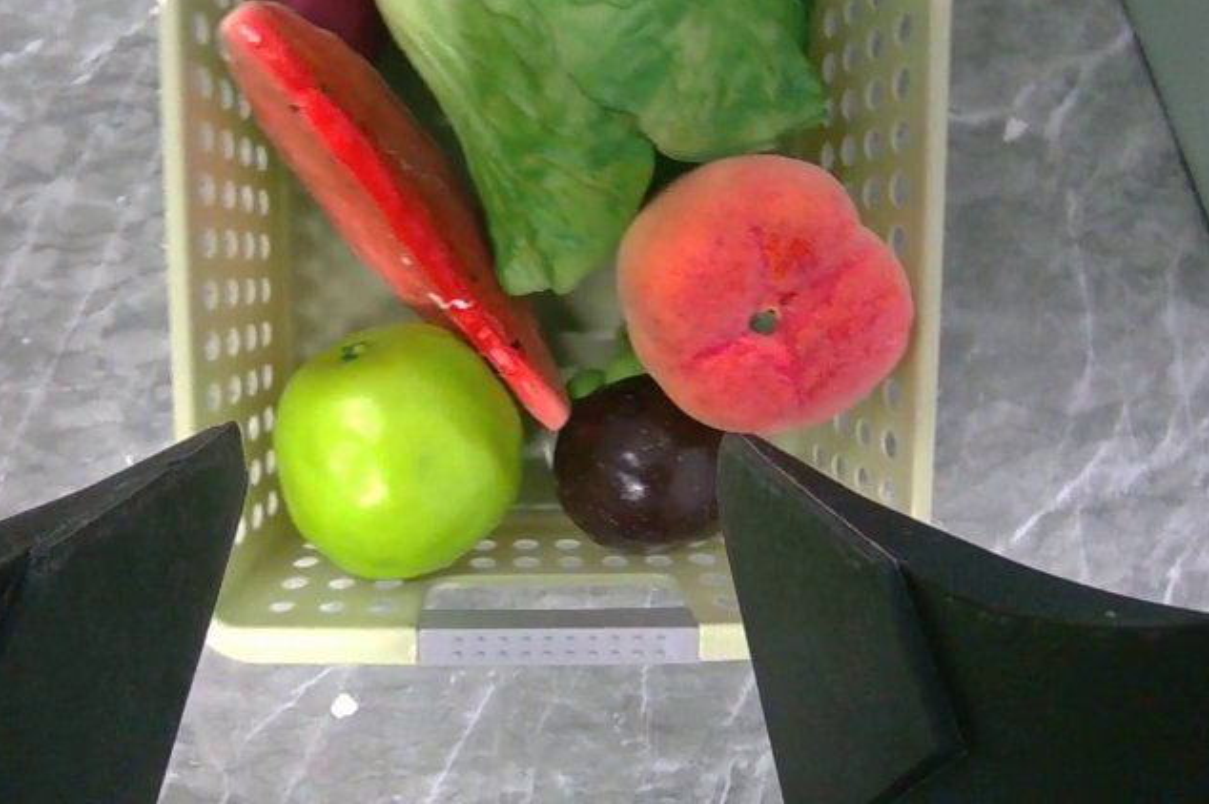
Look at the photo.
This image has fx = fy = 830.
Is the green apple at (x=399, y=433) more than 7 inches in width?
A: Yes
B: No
B: No
